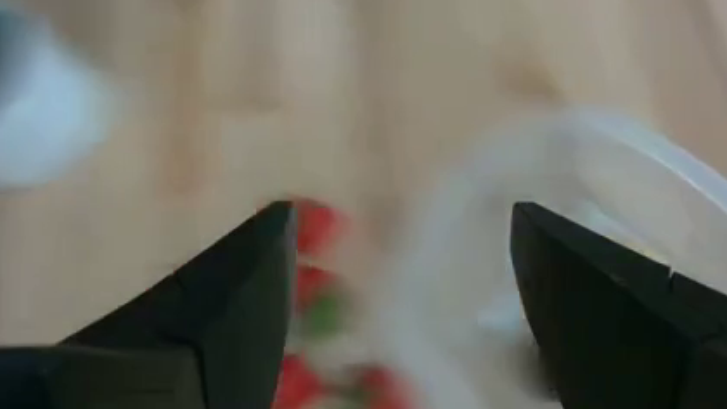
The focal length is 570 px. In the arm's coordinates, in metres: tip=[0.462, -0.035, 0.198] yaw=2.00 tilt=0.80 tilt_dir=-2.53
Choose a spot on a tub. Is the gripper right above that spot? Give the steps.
Tub: pixel (480, 314)
Where the gripper would land: (454, 327)
Offset right in the picture ≈ 0.014 m
Offset up in the picture ≈ 0.006 m
Picture right, in the arm's axes = (cos(yaw), sin(yaw)) = (cos(2.00), sin(2.00)) = (-0.416, 0.909)
Picture up, in the arm's axes = (-sin(yaw), cos(yaw)) = (-0.909, -0.416)
Move = offset right · picture right + offset up · picture up = 0.014 · (-0.416, 0.909) + 0.006 · (-0.909, -0.416) = (-0.011, 0.010) m
New position = tip + move = (0.462, -0.035) + (-0.011, 0.010) = (0.451, -0.025) m
Distance to move = √((-0.011)² + 0.010²) = 0.015 m
Lined up (within 0.02 m)? 0.015 < 0.02, so yes
